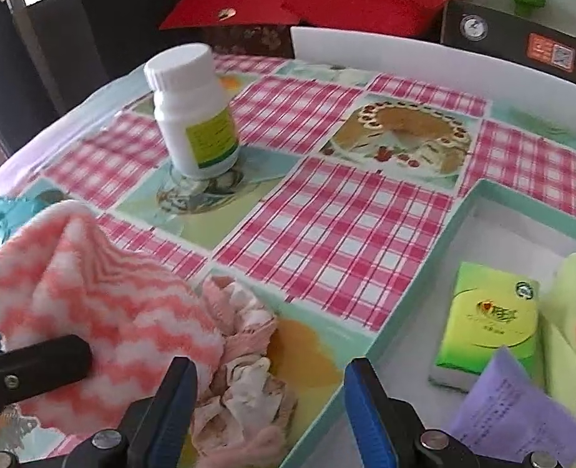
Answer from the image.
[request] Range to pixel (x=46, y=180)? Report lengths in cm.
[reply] approx. 32.9 centimetres
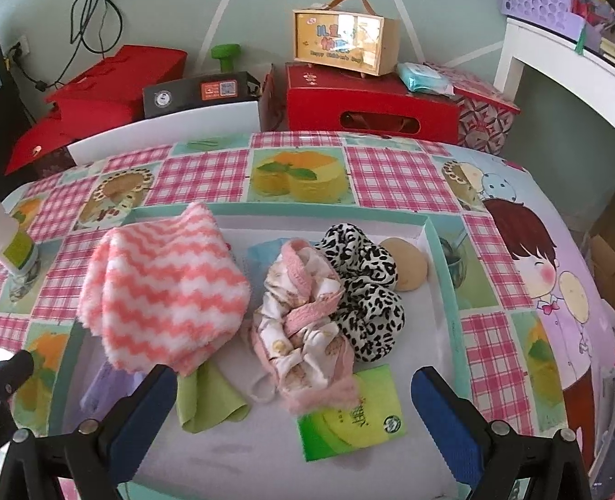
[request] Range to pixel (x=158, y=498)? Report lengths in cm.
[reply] approx. 11.0 centimetres
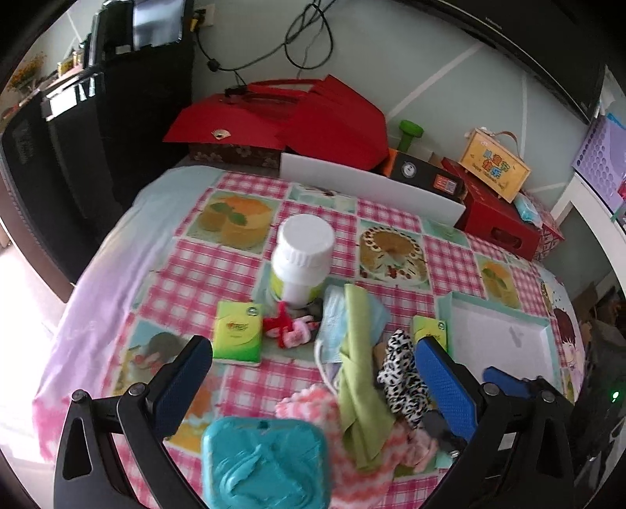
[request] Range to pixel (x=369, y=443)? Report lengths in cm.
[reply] approx. 14.8 centimetres
